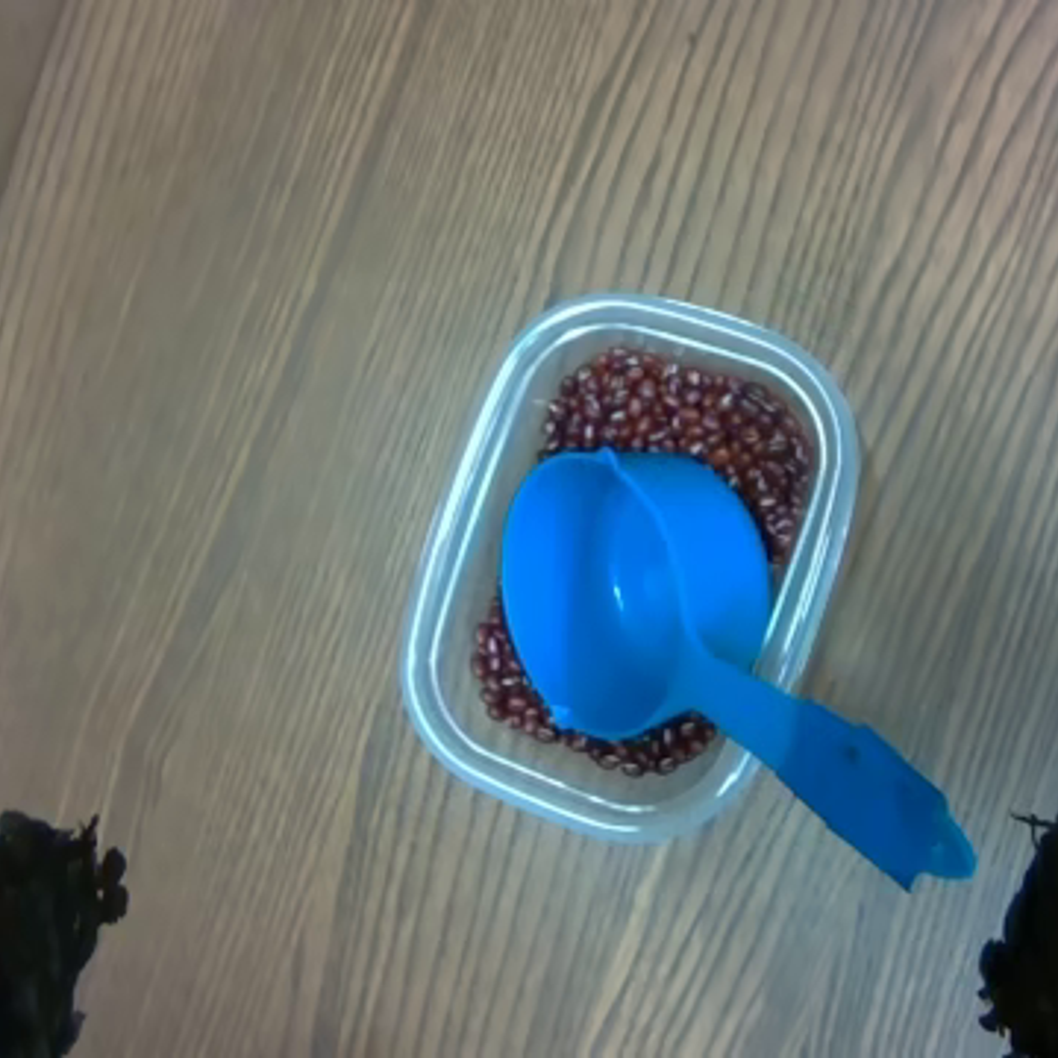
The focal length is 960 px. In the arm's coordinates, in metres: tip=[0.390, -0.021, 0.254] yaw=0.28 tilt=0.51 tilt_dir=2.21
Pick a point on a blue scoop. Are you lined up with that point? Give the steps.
Blue scoop: pixel (636, 571)
Spot straight below the gripper: (683, 684)
Offset right in the picture ≈ -0.020 m
Offset up in the picture ≈ 0.030 m
Picture right, in the arm's axes = (cos(yaw), sin(yaw)) = (cos(0.28), sin(0.28)) = (0.961, 0.276)
Picture up, in the arm's axes = (-sin(yaw), cos(yaw)) = (-0.276, 0.961)
Move = offset right × picture right + offset up × picture up = -0.020 × (0.961, 0.276) + 0.030 × (-0.276, 0.961) = (-0.028, 0.023) m
Goal = tip + move = (0.390, -0.021) + (-0.028, 0.023) = (0.362, 0.002) m
Length of the move = √((-0.028)² + 0.023²) = 0.036 m
Lined up (within 0.02 m)? 0.036 ≥ 0.02, so no
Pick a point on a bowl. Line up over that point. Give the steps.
Bowl: pixel (609, 806)
Spot straight below the gripper: (683, 684)
Offset right in the picture ≈ -0.025 m
Offset up in the picture ≈ -0.042 m
Picture right, in the arm's axes = (cos(yaw), sin(yaw)) = (cos(0.28), sin(0.28)) = (0.961, 0.276)
Picture up, in the arm's axes = (-sin(yaw), cos(yaw)) = (-0.276, 0.961)
Move = offset right × picture right + offset up × picture up = -0.025 × (0.961, 0.276) + (-0.042) × (-0.276, 0.961) = (-0.012, -0.047) m
Goal = tip + move = (0.390, -0.021) + (-0.012, -0.047) = (0.378, -0.068) m
Length of the move = √((-0.012)² + (-0.047)²) = 0.049 m
Already lined up (within 0.02 m)? 0.049 ≥ 0.02, so no
